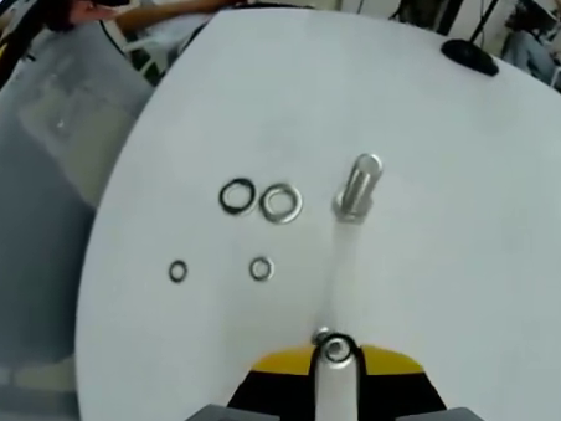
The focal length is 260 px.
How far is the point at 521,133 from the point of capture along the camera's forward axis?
0.247 meters

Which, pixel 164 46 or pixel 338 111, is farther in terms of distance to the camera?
pixel 164 46

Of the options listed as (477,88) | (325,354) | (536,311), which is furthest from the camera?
(477,88)

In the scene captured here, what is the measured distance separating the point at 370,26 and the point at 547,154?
356 millimetres

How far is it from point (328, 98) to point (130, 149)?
23.2 cm

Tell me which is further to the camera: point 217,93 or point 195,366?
point 217,93

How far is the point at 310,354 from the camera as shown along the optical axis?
3.54 inches

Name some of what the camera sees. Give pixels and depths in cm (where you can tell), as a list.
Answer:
- large bolt [358, 185]: 17.0 cm
- small bolt [335, 350]

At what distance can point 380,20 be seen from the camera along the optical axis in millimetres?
363

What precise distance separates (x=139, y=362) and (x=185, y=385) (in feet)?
0.156

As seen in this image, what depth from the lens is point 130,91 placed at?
293 mm

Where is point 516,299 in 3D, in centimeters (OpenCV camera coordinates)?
(22.2, 8.3, 16.4)

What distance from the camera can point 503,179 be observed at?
0.218 m

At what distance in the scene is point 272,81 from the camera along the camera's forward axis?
29.0cm

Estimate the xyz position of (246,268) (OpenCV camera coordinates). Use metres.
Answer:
(-0.027, 0.045, 0.202)

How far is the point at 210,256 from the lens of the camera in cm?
20.8

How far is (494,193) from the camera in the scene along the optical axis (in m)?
0.212

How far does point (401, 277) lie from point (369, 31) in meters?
0.384
